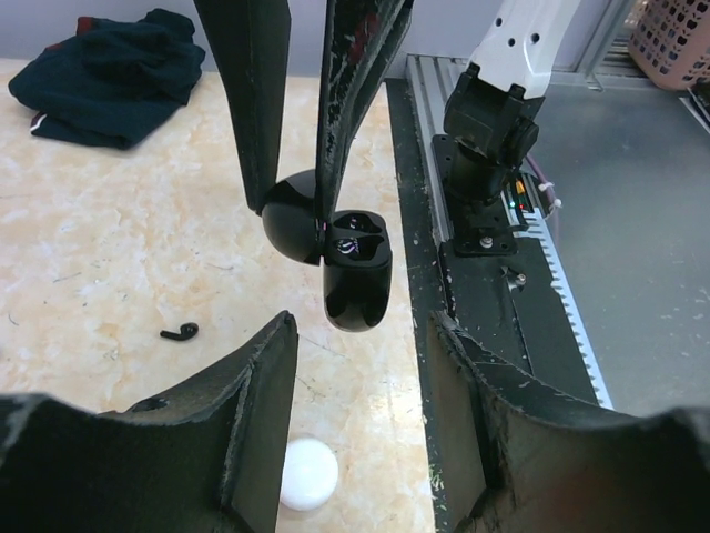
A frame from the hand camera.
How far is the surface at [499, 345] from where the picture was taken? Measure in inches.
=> 15.9 in
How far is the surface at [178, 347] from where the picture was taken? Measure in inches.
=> 14.9 in
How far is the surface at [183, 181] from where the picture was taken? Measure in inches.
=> 19.6 in
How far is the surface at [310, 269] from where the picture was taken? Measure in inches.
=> 17.4 in
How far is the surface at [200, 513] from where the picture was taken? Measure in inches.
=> 2.6 in
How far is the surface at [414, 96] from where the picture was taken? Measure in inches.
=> 25.3 in
